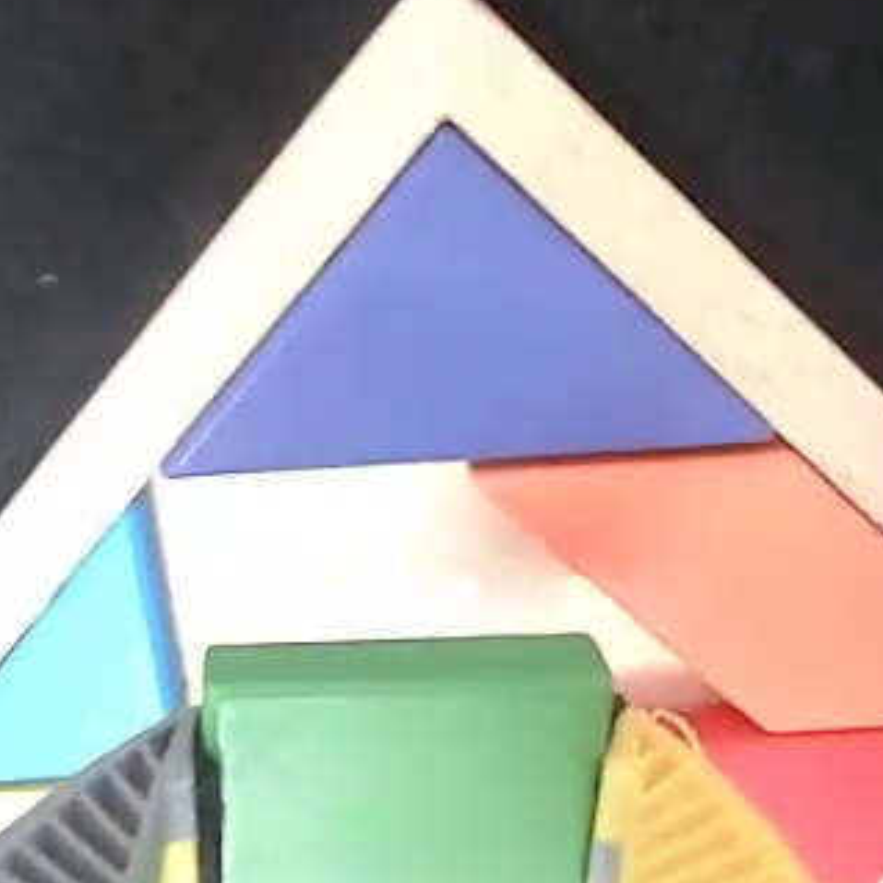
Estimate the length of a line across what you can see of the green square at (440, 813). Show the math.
Physical size ≈ 3.7 cm
Endpoints: (199, 822), (595, 808)
Size in the image = √((595 − 199)² + (822 − 808)²) = 396 px
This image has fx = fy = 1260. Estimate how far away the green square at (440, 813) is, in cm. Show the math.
Distance = focal length × physical size / size in the image = 1260 × 3.7 / 396 = 11.8 cm
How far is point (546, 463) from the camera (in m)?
0.14
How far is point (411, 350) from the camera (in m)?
0.13
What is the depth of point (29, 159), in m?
0.13
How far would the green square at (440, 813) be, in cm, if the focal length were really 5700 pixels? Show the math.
Distance = focal length × physical size / size in the image = 5700 × 3.7 / 396 = 53.3 cm
